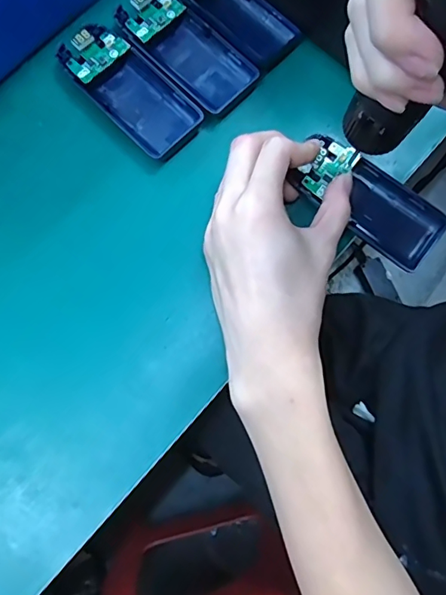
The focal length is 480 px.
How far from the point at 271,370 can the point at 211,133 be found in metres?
0.167

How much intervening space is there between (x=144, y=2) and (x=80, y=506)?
0.314 metres

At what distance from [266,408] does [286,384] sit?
0.018 meters

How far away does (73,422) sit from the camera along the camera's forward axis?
285mm

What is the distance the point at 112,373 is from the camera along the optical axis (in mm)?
291

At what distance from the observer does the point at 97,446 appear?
0.282 metres

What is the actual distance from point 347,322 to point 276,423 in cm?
21.3

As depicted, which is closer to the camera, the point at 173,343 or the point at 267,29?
the point at 173,343

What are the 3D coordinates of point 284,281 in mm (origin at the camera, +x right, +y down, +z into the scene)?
(32, -9, 247)

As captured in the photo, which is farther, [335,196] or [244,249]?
[335,196]

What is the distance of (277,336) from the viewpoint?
0.805 ft

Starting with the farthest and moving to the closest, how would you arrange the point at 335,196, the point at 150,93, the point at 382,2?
the point at 150,93
the point at 335,196
the point at 382,2

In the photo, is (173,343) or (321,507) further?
(173,343)

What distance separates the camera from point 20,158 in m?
0.310

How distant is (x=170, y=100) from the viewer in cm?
31.0

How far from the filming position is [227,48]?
31.4cm

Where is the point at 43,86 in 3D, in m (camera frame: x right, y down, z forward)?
(-0.121, -0.143, 0.318)

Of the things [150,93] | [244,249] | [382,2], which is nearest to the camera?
[382,2]

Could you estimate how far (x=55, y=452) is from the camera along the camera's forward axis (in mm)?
283

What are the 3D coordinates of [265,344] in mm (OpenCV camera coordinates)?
(22, 24, 248)

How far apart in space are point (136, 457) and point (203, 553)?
836 millimetres

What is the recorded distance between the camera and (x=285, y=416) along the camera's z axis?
252 millimetres

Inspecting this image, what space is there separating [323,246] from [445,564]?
27.3 centimetres
